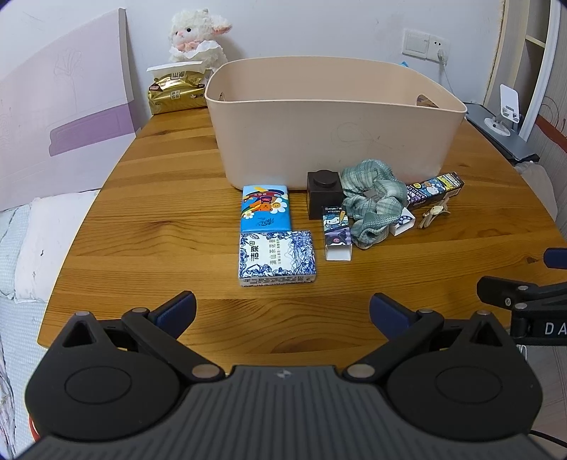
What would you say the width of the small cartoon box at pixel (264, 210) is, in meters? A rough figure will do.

Approximately 0.05 meters.

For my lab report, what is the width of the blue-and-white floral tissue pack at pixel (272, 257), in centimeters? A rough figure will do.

My estimate is 6 centimeters.

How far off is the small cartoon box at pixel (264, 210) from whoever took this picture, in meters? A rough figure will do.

That's 0.25 meters.

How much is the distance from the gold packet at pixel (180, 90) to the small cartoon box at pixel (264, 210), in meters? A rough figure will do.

Roughly 0.39 meters.

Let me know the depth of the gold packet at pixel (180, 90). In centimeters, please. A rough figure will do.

Close to 46 centimeters.

